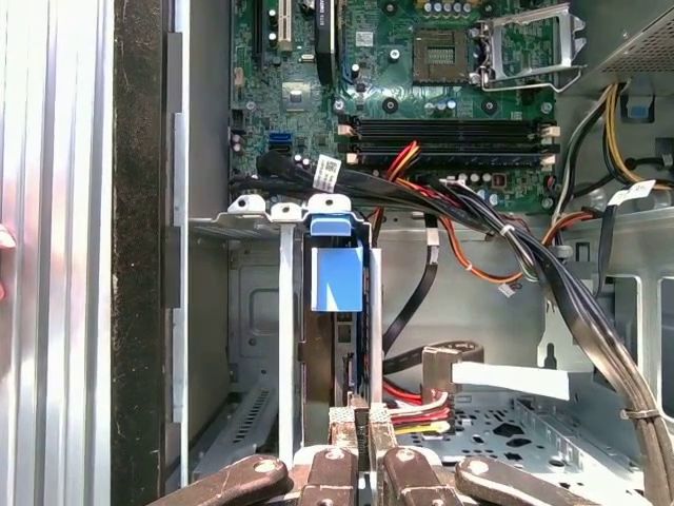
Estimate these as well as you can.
The spot at pixel column 391, row 333 appears at a camera distance of 282 mm.
Along the camera's viewing axis, the spot at pixel column 508, row 353 is 330 mm out.
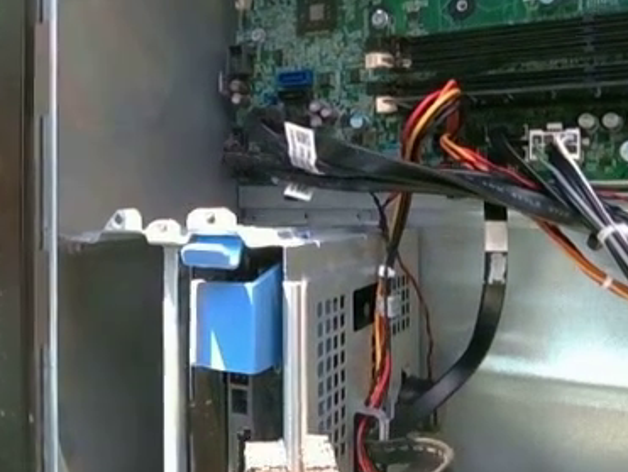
The spot at pixel column 432, row 391 appears at a camera distance of 290 mm.
Along the camera's viewing axis, the spot at pixel column 105, row 88 is 254 mm out.
